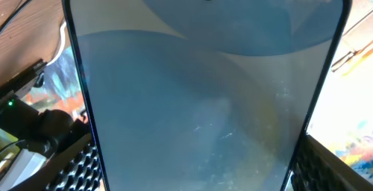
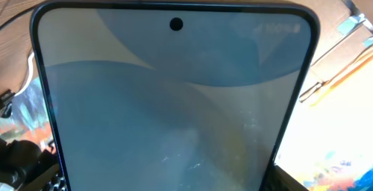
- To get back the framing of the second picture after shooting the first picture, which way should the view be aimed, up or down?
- Up
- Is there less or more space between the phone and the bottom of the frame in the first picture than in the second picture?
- More
